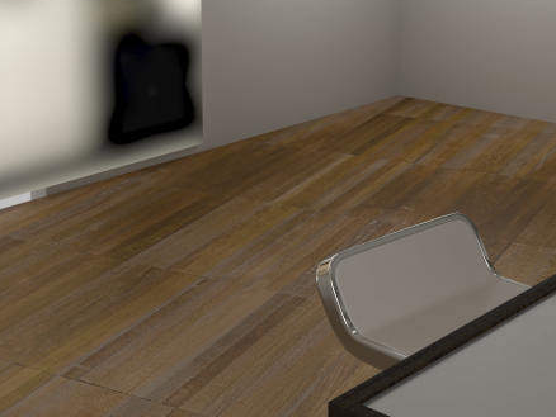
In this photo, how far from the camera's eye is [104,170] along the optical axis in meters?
5.18

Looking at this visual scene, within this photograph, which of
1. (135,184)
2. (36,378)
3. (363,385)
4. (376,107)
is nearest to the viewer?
(363,385)

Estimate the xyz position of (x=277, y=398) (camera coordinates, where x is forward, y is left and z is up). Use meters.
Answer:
(3.24, 0.00, -0.54)

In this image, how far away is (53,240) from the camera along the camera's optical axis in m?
4.44

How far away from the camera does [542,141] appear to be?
232 inches

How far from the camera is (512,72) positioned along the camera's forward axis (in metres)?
6.35

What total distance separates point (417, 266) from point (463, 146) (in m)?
3.83

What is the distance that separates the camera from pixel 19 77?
185 inches

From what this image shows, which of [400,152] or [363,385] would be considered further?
[400,152]

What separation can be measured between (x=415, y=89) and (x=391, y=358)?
16.7 ft

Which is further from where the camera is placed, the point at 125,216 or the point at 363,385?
the point at 125,216

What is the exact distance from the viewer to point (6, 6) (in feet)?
15.0

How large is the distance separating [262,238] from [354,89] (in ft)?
7.48

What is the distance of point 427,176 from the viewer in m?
5.29

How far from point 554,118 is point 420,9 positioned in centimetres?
102

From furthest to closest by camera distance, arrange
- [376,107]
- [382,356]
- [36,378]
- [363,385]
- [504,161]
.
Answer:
[376,107] > [504,161] > [36,378] > [382,356] > [363,385]

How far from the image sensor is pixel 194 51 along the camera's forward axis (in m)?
5.45

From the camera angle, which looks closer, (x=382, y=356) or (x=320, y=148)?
(x=382, y=356)

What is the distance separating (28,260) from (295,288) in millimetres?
1028

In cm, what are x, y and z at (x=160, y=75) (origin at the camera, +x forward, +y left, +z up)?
(532, 56, 63)

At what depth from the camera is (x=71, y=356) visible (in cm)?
347

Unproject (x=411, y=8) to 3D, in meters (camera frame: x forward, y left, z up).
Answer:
(6.67, -0.79, 1.19)

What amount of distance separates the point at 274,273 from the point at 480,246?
2023 millimetres
